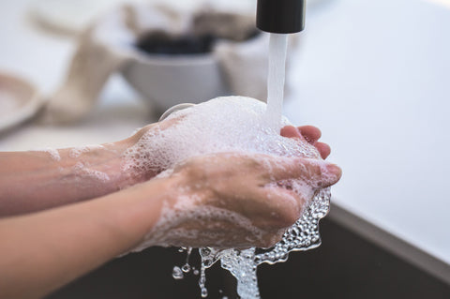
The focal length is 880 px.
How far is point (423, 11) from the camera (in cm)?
182.0
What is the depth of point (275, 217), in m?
0.995
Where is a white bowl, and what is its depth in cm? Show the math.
Pixel: (175, 78)
Edge pixels: (122, 73), (225, 82)
Span in the image = √((225 - 122)² + (82 - 73)²) = 103 px
Actual span ≈ 17.0 cm
Depth = focal length × actual span / span in the image = 880 × 17.0 / 103 = 145.2 cm
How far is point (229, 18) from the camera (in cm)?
159.1
